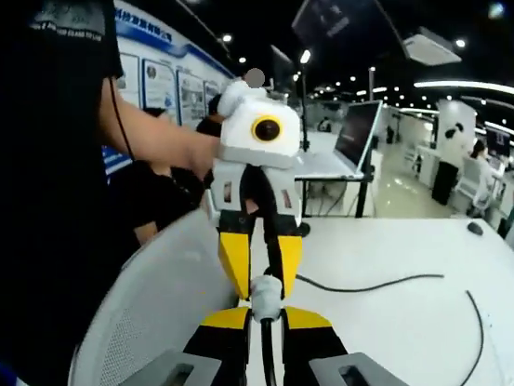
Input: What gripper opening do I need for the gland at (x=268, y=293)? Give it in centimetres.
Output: roughly 1.9cm
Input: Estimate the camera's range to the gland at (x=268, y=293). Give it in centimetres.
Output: roughly 11.5cm
